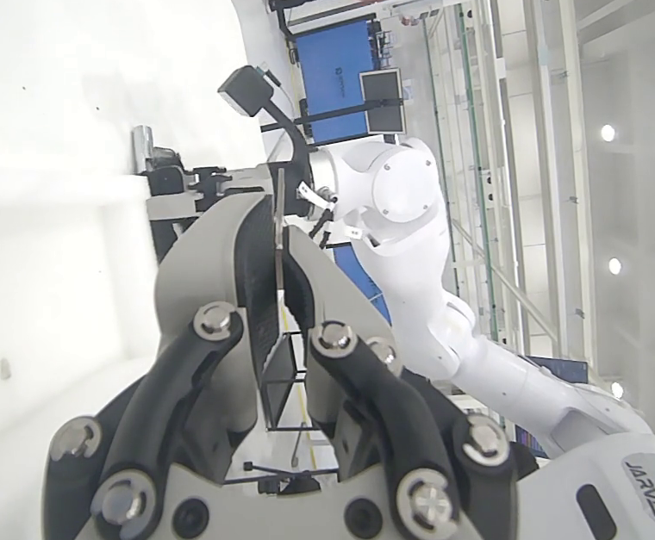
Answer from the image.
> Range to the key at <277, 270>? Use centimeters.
12.3 cm
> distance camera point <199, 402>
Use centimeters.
8.5 cm
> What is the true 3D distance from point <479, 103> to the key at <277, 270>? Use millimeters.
6171 mm
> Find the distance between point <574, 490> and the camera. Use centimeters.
47.9 cm
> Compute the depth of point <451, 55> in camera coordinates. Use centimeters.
523.8 cm
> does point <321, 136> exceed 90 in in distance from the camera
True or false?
true
